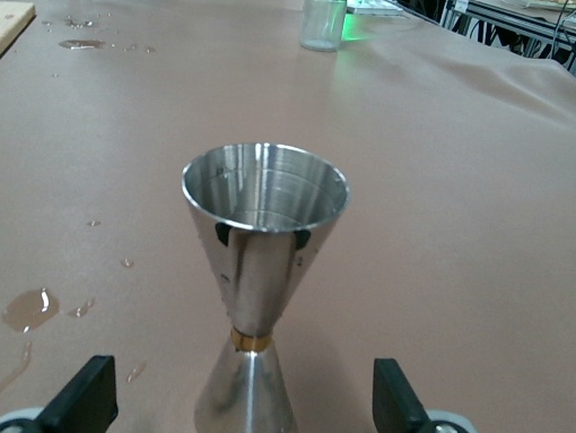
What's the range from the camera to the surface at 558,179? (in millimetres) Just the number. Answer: 428
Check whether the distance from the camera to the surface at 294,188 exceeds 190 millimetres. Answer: Nope.
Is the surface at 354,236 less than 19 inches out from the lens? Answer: Yep.
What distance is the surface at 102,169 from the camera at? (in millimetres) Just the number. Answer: 338
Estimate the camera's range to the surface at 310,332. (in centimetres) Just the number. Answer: 23
